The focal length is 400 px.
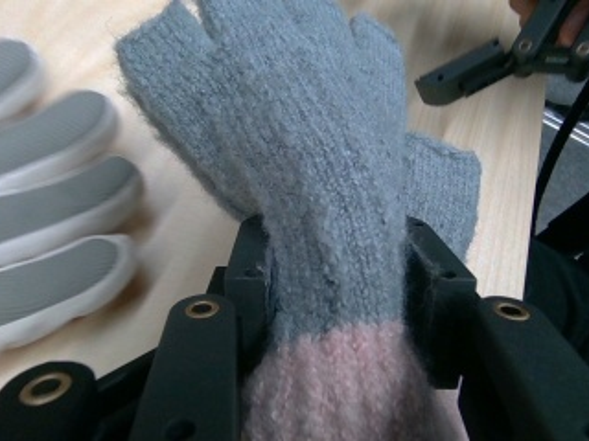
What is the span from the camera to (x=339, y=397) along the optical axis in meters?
0.076

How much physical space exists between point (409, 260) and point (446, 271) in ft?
0.040

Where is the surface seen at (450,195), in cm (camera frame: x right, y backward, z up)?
(5.3, -13.5, 0.8)

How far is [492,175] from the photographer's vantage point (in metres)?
0.240

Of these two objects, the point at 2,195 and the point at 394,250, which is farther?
the point at 2,195

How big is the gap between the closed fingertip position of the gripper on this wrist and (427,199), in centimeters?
3.9

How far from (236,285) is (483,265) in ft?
0.581

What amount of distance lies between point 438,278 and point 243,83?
6.3 cm

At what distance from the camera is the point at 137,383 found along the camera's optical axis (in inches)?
2.64

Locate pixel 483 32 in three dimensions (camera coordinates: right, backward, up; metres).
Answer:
(0.139, -0.292, 0.139)

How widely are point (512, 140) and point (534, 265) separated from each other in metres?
0.134

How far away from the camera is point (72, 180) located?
15.3 centimetres

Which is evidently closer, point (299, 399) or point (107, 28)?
point (299, 399)

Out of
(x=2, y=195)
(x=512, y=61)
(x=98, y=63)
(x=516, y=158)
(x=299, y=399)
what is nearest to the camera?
(x=299, y=399)

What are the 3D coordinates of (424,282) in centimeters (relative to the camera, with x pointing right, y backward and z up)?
(2.7, -8.3, -1.3)

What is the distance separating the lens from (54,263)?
14.4cm

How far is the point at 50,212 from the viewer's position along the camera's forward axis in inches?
5.82

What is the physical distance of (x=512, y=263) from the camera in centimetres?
21.9

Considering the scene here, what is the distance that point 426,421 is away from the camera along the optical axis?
79 mm

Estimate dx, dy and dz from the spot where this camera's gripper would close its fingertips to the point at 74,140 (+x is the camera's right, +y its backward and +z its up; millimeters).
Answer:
(-97, -45, 39)

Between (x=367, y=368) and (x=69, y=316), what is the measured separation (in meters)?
0.116

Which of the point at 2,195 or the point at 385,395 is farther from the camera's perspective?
the point at 2,195

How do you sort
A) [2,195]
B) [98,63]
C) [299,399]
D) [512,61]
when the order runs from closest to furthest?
[299,399] < [2,195] < [512,61] < [98,63]

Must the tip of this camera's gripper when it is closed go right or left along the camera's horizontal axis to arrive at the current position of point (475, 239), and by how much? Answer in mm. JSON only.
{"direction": "right", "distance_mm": 90}

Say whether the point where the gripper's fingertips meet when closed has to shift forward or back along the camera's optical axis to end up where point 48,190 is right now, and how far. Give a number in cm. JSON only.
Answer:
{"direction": "forward", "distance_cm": 3.7}

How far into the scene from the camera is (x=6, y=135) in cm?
15.4

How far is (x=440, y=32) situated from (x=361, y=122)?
0.759 ft
